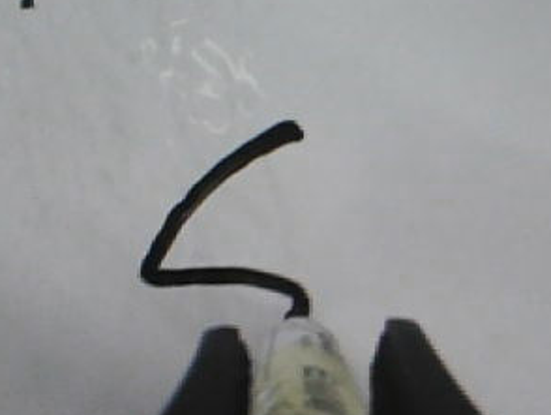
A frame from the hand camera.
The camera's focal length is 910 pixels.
Give me the range from the camera to the spot at pixel column 182, row 72. I need it in centimeters. Roughly is fine.
21
Could you check which is nearer to the camera, the spot at pixel column 130, row 318 or the spot at pixel column 222, row 337?
spot at pixel column 222, row 337
what depth is the spot at pixel column 400, row 128 at
I need it in centimeters. Roughly is fine.
19
At what distance from the camera does the spot at pixel column 287, row 218 appear in centimeters? Roughly is fine.
20
How far away does the spot at pixel column 87, row 40 sit from the point where this was shot in centimeters? Roughly is fine.
22
Give me the direct distance from the spot at pixel column 222, row 337 to the spot at pixel column 490, row 243. I need it in centimeters. Roughly is fine.
8
What is the depth value of the spot at pixel column 490, row 243 in centimeters? Roughly is fine.
18
